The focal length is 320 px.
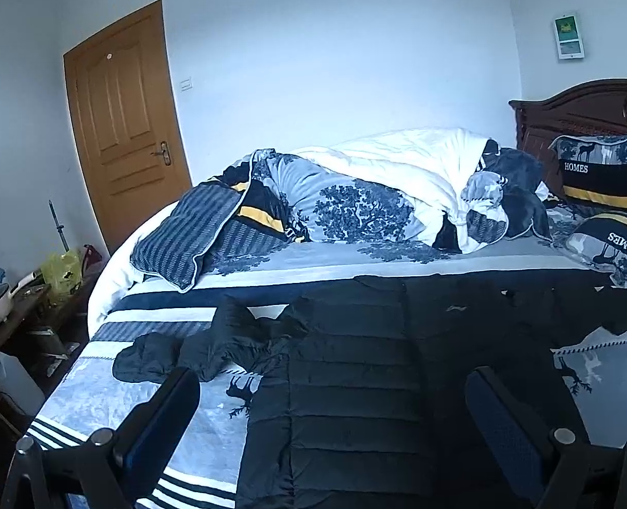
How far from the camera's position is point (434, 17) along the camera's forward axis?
149.7 centimetres

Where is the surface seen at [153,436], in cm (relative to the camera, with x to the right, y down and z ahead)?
(-4.7, 5.1, 7.0)

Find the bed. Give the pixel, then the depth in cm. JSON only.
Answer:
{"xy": [214, 447], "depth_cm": 41.2}

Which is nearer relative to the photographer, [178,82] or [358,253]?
[358,253]

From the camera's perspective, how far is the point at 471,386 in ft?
0.32

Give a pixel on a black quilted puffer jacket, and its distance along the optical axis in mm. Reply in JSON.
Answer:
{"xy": [371, 398], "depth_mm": 423}

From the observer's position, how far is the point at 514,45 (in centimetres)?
147.6

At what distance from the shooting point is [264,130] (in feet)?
6.29

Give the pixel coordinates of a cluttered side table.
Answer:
(20, 312)

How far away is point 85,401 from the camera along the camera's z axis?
50.9cm

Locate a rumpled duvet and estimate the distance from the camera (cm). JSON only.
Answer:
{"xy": [380, 192], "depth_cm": 97.2}

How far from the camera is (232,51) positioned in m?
1.69

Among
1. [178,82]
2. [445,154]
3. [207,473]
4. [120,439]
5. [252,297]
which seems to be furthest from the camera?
[178,82]

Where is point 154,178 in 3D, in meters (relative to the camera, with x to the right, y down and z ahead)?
(-1.188, -0.579, 2.084)

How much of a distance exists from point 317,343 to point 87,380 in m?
0.59

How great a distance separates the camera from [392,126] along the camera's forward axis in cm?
185.9

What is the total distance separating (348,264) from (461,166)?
55.0cm

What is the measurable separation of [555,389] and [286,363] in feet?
1.52

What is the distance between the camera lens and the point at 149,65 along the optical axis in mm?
1706

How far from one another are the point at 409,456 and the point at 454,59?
7.071 feet

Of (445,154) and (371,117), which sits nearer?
(445,154)
